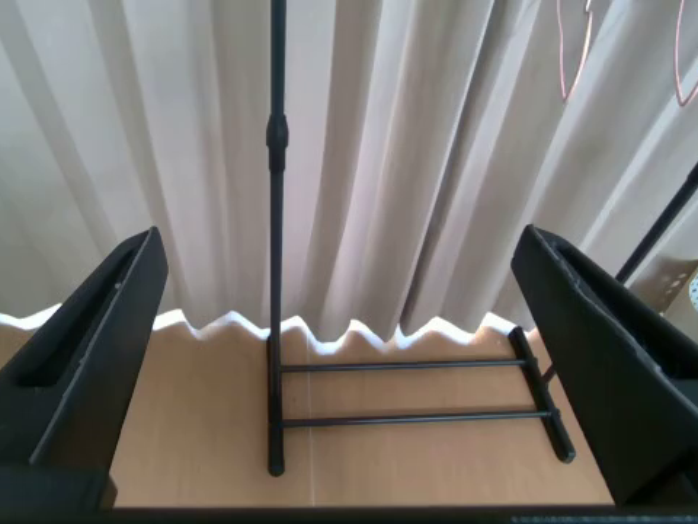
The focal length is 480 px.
<question>camera to pixel [518, 437] distance pls
1: 2.8 feet
2: 4.3 feet</question>
<answer>2: 4.3 feet</answer>
<question>Not the pixel distance, the real one: how far is pixel [615, 230] from pixel [544, 392]?
1: 0.4 feet
2: 1.6 feet
3: 0.7 feet
4: 1.0 feet</question>
<answer>2: 1.6 feet</answer>
<question>Camera distance of pixel [144, 393]?
1: 6.4 feet
2: 4.2 feet
3: 9.8 feet</question>
<answer>2: 4.2 feet</answer>
<question>I'd like the distance from the camera to pixel [615, 230].
1: 4.3 feet
2: 2.1 feet</question>
<answer>1: 4.3 feet</answer>
<question>Give me the direct distance from pixel [253, 363] to pixel [518, 437].
1: 5.0 feet
2: 2.5 feet</question>
<answer>2: 2.5 feet</answer>
<question>Estimate depth: pixel [535, 93].
1: 3.2 feet
2: 5.3 feet</question>
<answer>1: 3.2 feet</answer>
<question>Please report the distance between the lens and pixel [253, 363].
1: 9.6 feet
2: 20.2 feet
3: 2.2 feet
4: 4.5 feet</question>
<answer>4: 4.5 feet</answer>
